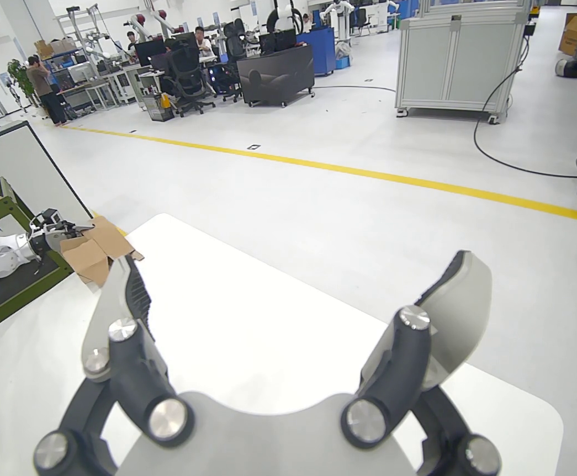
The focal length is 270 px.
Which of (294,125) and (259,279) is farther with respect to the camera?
(294,125)

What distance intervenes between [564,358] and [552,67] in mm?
5300

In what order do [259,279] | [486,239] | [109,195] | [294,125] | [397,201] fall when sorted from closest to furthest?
[259,279]
[486,239]
[397,201]
[109,195]
[294,125]

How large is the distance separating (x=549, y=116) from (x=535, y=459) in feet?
11.604

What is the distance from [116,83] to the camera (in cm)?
396.4

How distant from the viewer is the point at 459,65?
2323 mm

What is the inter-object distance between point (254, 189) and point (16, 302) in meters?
1.543

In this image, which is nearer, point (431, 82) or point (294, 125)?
point (431, 82)

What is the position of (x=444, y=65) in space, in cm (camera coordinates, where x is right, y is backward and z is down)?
(149.4, -239.3, -165.5)

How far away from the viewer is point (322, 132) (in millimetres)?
2816

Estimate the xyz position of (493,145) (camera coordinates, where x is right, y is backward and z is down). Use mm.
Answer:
(1775, -2185, -807)

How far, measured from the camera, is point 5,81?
3714 millimetres

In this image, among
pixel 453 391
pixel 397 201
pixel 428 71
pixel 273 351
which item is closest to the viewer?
pixel 453 391

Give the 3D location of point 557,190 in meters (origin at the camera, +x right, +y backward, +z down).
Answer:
(1.773, -1.620, -0.315)

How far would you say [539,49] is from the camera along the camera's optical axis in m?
4.171

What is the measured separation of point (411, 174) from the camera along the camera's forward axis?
1998 mm

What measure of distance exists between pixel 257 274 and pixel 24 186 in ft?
4.840

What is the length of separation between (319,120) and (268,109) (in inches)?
37.25

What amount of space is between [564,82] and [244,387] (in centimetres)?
532.4

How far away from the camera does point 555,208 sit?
1495 millimetres

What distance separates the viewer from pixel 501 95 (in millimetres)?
2291

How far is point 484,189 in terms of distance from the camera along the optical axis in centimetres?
174.3

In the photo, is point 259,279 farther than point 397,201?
No
